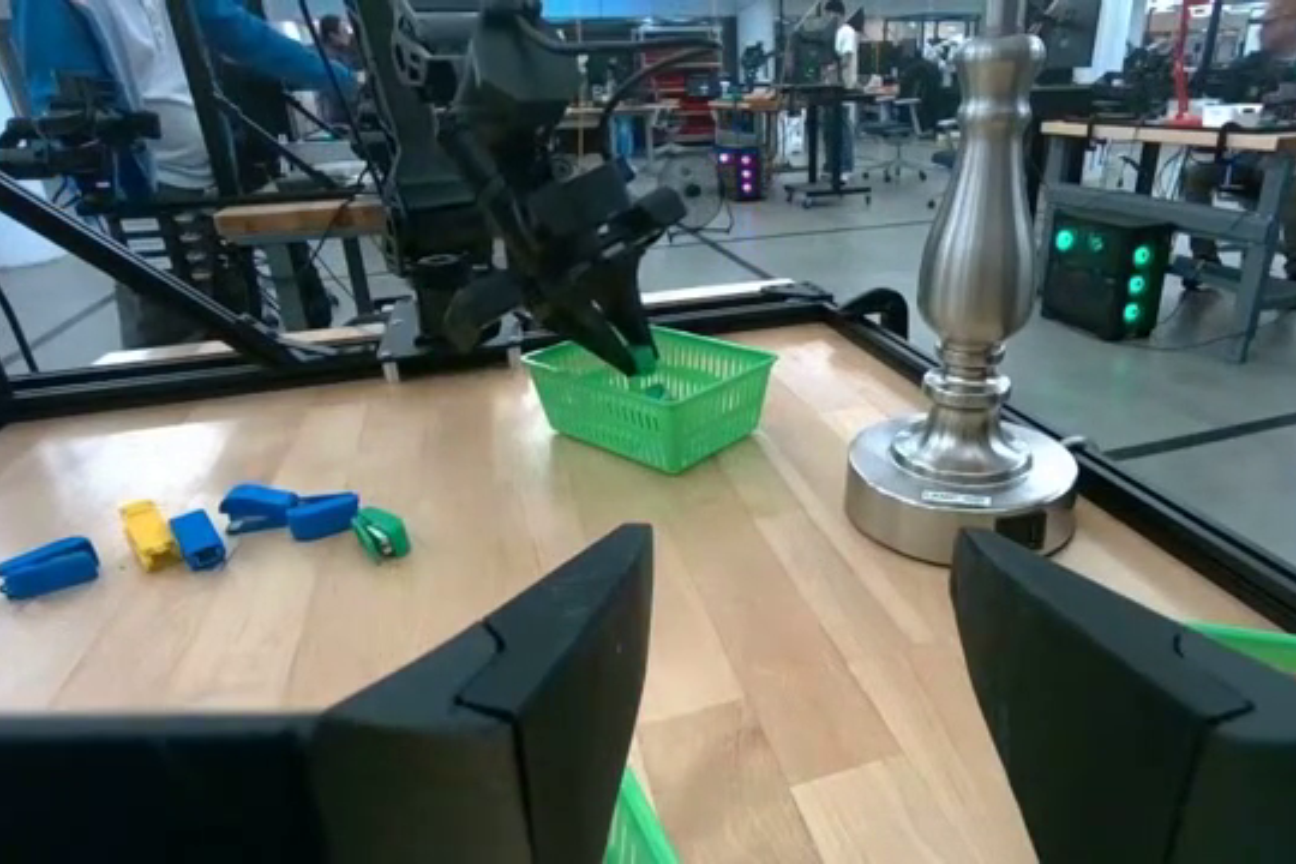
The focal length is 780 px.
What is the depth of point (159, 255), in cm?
182.2
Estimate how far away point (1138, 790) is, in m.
0.066
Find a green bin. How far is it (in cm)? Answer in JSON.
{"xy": [670, 416], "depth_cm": 47.7}
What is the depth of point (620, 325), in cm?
54.0
